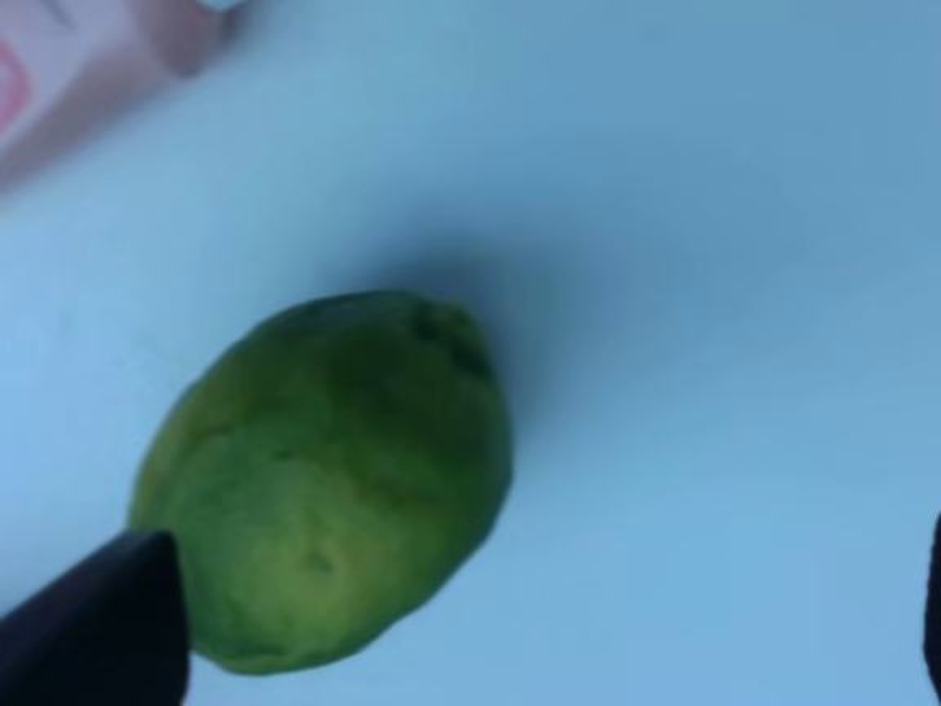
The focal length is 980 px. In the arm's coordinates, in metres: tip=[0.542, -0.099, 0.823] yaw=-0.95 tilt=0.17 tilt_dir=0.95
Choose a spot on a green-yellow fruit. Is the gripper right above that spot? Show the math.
Green-yellow fruit: pixel (324, 478)
Spot straight below the gripper: (565, 352)
Error right in the picture ≈ -0.037 m
Error up in the picture ≈ 0.000 m
Picture right, in the arm's axes = (cos(yaw), sin(yaw)) = (cos(-0.95), sin(-0.95)) = (0.582, -0.813)
Picture up, in the arm's axes = (-sin(yaw), cos(yaw)) = (0.813, 0.582)
Move = error right × picture right + error up × picture up = -0.037 × (0.582, -0.813) + 0.000 × (0.813, 0.582) = (-0.022, 0.030) m
New position = tip + move = (0.542, -0.099) + (-0.022, 0.030) = (0.520, -0.069) m
Length of the move = √((-0.022)² + 0.030²) = 0.037 m
Lined up (within 0.02 m)? 0.037 ≥ 0.02, so no
